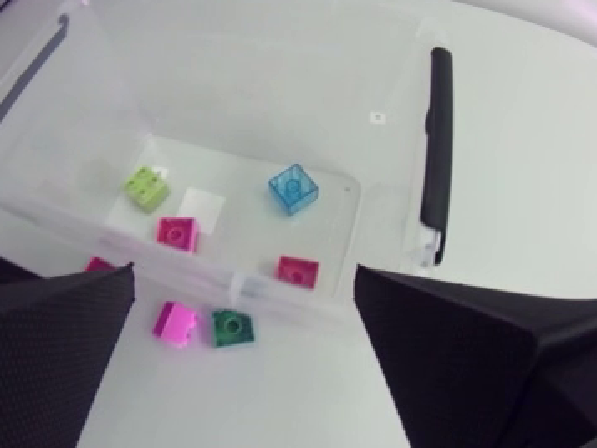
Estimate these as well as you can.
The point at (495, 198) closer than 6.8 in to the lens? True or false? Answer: false
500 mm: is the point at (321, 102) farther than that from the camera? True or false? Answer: false
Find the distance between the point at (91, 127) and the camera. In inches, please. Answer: 11.4 in
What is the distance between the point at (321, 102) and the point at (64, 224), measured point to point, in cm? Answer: 20.4 cm
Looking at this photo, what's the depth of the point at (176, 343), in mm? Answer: 269 mm
